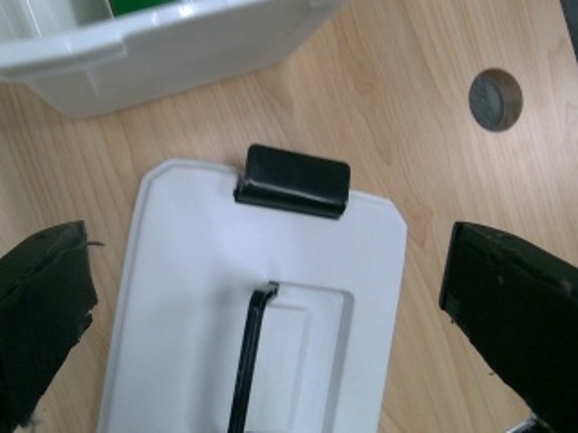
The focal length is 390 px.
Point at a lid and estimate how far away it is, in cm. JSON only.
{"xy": [186, 298], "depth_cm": 23.1}
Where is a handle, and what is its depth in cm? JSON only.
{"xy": [250, 352], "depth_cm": 20.5}
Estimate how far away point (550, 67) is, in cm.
31.2
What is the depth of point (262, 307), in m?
0.208
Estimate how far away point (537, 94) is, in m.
0.310
